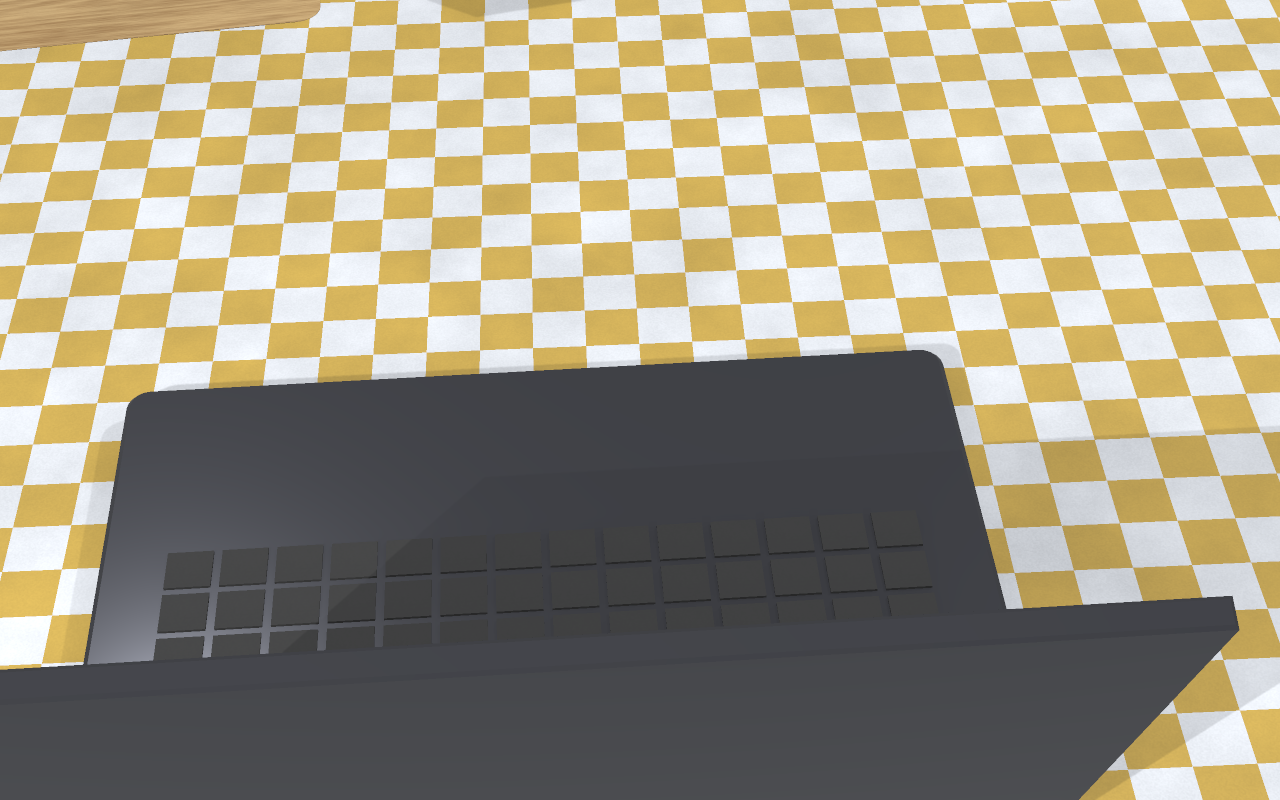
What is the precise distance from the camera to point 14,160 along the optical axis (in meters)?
0.86

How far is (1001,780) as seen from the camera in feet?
1.81

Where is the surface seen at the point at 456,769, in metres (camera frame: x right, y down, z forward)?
(-0.047, 0.094, 0.499)

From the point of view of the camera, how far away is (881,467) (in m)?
0.71

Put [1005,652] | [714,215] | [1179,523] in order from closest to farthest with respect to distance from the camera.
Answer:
[1005,652], [1179,523], [714,215]

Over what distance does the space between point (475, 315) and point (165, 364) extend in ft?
0.41

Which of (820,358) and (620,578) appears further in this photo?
(820,358)

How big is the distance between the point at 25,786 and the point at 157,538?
20.8 centimetres

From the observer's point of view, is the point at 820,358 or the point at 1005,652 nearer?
the point at 1005,652

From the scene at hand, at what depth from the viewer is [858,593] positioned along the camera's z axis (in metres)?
0.67

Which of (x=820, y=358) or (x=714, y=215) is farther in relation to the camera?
(x=714, y=215)

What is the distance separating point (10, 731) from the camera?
1.445 feet

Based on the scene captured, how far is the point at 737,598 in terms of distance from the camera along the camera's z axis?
2.181ft

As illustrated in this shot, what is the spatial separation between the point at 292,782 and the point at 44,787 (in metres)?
0.06

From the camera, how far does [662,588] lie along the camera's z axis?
66.9 centimetres

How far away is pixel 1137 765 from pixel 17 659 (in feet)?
1.23

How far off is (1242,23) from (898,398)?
0.33m

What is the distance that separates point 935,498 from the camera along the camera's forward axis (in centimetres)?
69.7

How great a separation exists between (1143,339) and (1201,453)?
6.4cm

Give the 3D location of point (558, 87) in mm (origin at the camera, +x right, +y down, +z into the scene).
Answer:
(-38, -144, 898)

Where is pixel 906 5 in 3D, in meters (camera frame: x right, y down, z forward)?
(0.129, -0.191, 0.943)

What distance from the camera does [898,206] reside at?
32.83 inches

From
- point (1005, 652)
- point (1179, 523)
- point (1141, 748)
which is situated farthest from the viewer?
point (1179, 523)
